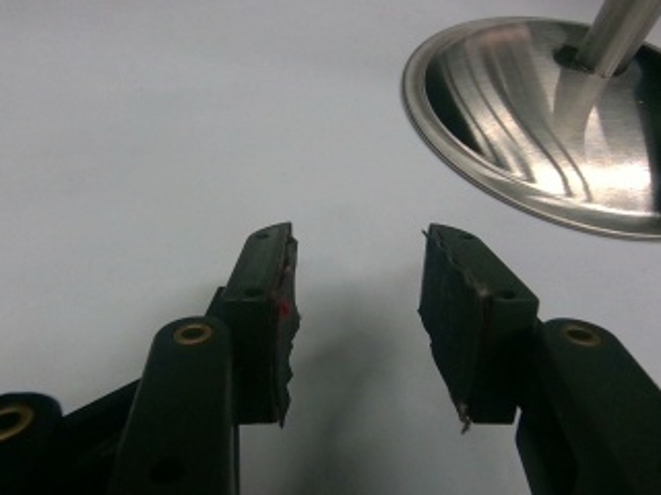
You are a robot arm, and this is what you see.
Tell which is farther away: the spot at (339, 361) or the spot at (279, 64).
the spot at (279, 64)
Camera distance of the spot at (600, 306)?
around 0.134 m
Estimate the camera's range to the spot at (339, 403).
around 0.112 m
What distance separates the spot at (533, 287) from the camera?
around 0.136 m
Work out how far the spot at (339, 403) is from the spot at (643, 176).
around 0.137 m
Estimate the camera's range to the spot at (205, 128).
around 0.175 m
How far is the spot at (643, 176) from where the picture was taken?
around 0.163 m
